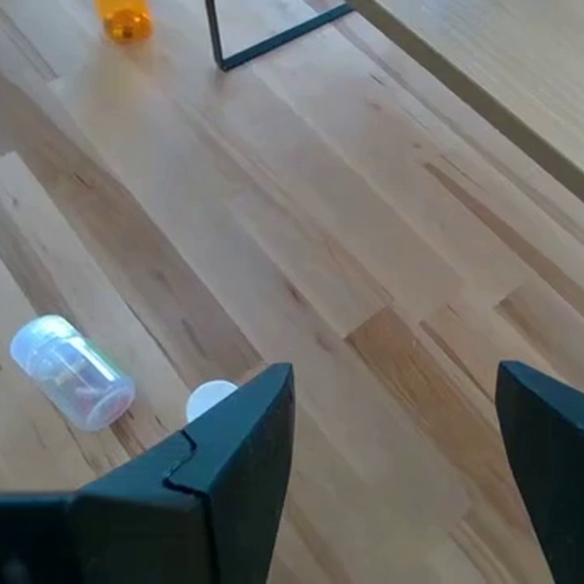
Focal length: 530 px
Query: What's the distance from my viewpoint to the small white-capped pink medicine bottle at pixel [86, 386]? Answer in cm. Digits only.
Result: 26.7
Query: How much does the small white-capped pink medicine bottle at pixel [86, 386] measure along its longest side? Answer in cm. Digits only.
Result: 6.7
